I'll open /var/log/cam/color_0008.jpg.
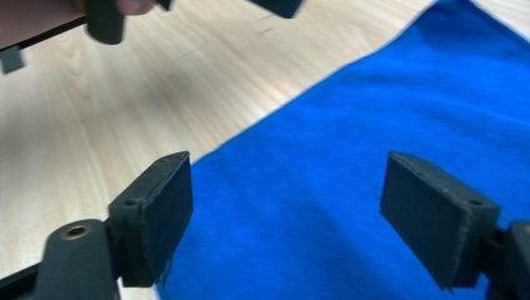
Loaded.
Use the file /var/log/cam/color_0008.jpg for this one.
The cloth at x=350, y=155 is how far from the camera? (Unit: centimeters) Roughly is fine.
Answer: 17 cm
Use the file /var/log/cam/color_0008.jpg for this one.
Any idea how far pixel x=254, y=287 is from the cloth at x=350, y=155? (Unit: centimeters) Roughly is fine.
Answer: 10 cm
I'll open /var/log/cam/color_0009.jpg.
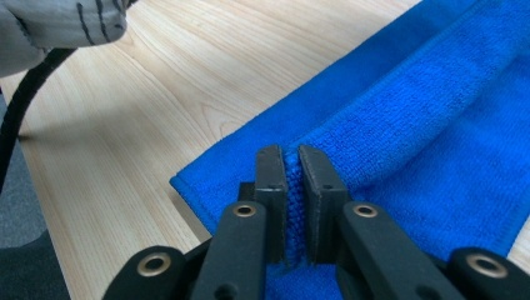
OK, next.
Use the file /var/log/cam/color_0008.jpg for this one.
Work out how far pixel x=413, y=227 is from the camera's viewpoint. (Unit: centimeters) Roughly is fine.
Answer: 8 cm
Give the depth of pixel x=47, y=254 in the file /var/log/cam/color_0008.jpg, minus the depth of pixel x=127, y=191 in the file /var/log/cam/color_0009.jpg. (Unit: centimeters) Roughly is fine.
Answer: -12 cm
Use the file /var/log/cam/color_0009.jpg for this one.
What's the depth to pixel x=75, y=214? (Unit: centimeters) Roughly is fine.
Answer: 17 cm
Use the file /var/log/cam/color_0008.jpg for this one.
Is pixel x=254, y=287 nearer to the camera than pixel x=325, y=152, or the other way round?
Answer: Pixel x=254, y=287
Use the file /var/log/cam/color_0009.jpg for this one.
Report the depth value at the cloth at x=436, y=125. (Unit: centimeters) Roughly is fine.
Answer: 13 cm
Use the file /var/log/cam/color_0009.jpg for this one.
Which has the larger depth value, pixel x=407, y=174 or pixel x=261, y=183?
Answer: Pixel x=407, y=174
